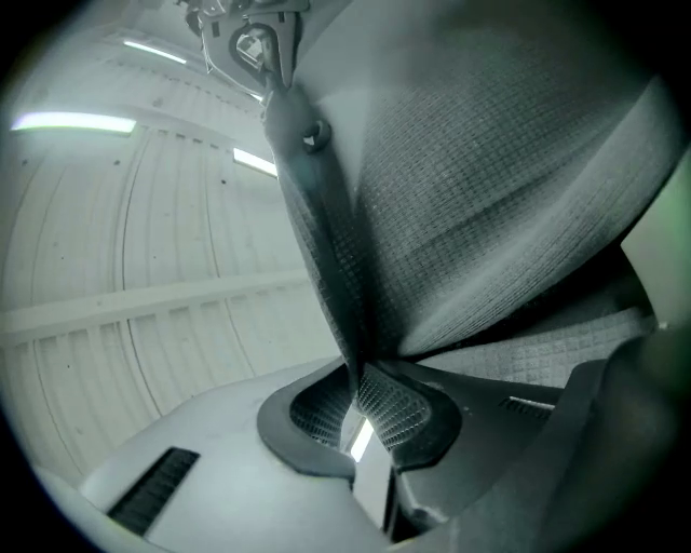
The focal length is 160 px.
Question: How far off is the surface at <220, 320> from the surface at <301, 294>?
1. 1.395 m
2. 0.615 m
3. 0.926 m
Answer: 3. 0.926 m

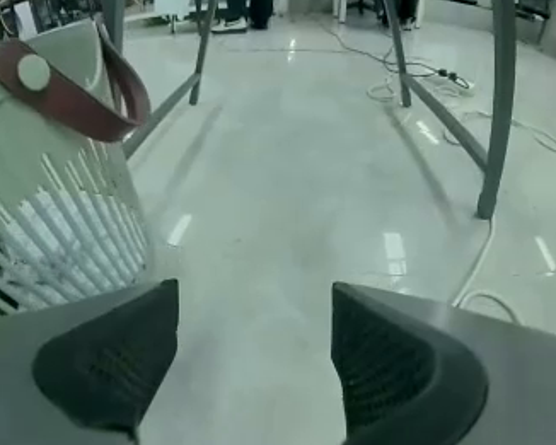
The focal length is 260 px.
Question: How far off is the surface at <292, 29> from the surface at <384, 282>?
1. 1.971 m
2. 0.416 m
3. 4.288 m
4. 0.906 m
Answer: 1. 1.971 m

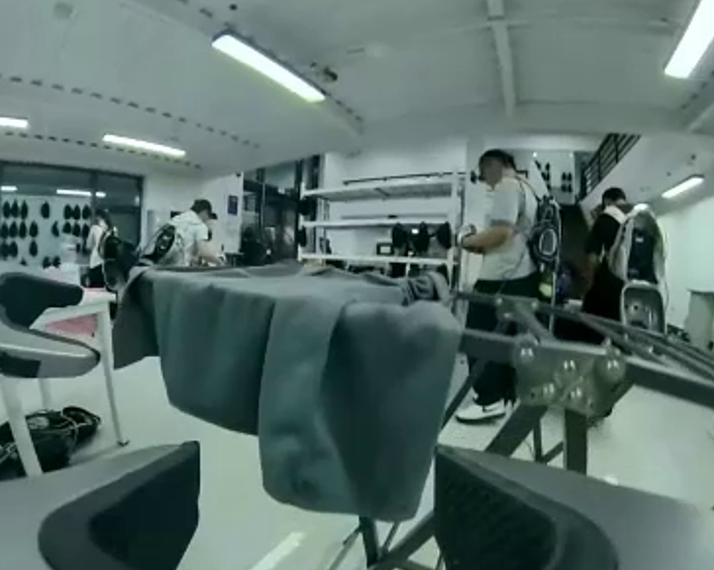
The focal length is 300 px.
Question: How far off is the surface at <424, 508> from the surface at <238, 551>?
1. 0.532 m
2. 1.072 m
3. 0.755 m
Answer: 3. 0.755 m

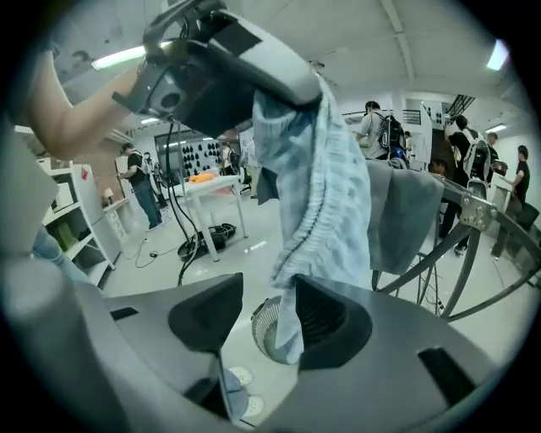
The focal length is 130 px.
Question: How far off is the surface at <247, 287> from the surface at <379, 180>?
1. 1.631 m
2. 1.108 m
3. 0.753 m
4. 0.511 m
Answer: 2. 1.108 m

